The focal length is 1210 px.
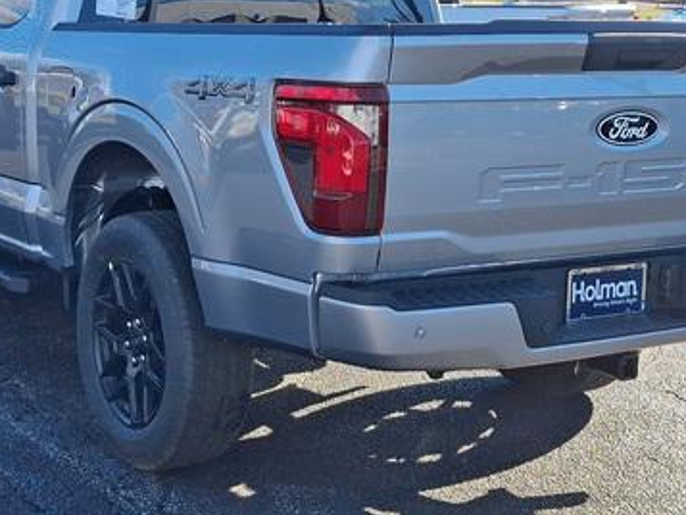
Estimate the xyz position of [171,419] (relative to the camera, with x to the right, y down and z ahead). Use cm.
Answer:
(-57, 54, 403)

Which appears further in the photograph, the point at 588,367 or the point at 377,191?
the point at 588,367

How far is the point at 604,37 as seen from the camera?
3700 mm

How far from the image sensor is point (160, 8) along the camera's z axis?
484cm

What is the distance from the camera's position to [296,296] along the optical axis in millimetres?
3549

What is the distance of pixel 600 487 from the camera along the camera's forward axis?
4.37 m

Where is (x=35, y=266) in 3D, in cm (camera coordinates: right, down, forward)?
(-135, 4, 525)

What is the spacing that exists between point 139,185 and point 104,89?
371mm

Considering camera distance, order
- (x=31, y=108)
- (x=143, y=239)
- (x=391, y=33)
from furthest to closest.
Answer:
1. (x=31, y=108)
2. (x=143, y=239)
3. (x=391, y=33)

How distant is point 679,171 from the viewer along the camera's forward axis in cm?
400

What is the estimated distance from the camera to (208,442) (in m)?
4.12

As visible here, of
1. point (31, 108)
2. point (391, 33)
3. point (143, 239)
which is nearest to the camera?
point (391, 33)

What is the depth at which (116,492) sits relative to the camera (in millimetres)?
4163

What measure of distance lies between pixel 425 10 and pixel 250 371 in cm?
236

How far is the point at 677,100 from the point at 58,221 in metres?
2.40

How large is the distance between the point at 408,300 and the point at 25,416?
2063 millimetres

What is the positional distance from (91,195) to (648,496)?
2.36m

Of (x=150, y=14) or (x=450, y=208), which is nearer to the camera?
(x=450, y=208)

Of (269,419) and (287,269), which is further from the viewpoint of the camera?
(269,419)

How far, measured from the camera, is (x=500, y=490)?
4.31 meters

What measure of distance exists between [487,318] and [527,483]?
3.49 ft

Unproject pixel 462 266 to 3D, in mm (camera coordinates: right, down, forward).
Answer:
(359, 25, 3680)

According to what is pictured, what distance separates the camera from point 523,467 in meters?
4.52
